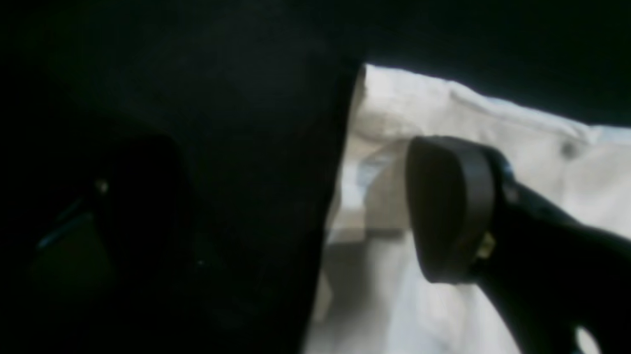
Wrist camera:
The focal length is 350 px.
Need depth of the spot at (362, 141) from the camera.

About 11.2 centimetres

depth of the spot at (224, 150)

About 11.6 centimetres

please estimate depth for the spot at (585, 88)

About 12.6 centimetres

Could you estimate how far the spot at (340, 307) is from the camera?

About 11.3 centimetres

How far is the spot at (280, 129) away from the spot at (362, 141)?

About 2.8 centimetres

